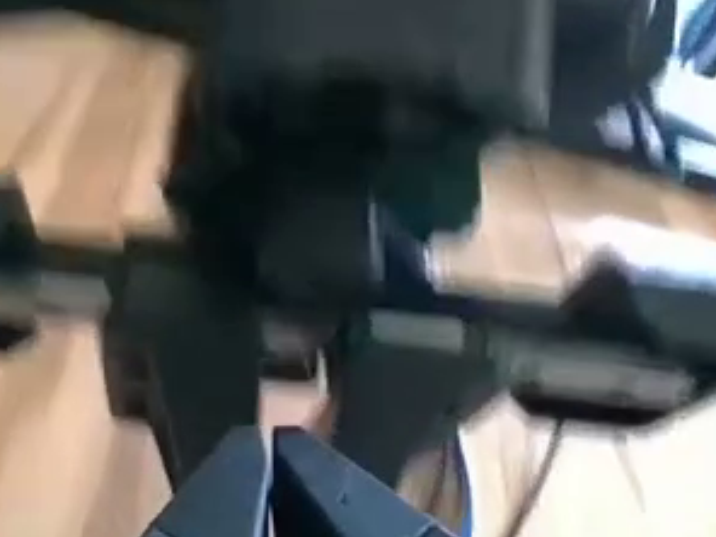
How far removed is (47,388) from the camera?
267 millimetres

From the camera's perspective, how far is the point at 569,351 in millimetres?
169

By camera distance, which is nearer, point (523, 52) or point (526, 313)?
point (523, 52)

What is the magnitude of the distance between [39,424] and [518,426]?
19.4 centimetres

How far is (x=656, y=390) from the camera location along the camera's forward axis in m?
0.178

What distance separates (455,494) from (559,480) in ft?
0.164

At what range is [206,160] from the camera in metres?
0.150

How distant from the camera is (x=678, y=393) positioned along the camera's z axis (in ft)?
0.583

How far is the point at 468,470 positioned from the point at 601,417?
122 millimetres

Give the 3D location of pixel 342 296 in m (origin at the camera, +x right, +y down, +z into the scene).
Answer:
(-0.004, 0.005, 0.153)

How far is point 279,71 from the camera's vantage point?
0.380 feet

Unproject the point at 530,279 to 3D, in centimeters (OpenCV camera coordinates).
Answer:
(8.6, 0.7, 42.7)

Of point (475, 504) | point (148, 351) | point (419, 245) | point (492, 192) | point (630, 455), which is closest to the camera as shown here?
point (148, 351)

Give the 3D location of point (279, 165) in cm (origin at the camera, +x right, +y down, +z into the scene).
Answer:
(-1.5, -2.0, 15.2)

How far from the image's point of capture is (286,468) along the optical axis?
0.087 meters

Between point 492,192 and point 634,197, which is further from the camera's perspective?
point 634,197

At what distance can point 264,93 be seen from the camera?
0.403ft

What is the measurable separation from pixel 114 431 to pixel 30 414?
0.030 meters

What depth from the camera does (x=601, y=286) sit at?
17.1 centimetres

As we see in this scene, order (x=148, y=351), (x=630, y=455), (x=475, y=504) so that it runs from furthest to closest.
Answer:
(x=630, y=455) > (x=475, y=504) > (x=148, y=351)

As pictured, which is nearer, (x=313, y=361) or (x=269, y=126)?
(x=269, y=126)

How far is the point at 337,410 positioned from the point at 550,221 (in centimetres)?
35.4

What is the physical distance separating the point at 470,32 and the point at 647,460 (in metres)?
0.282
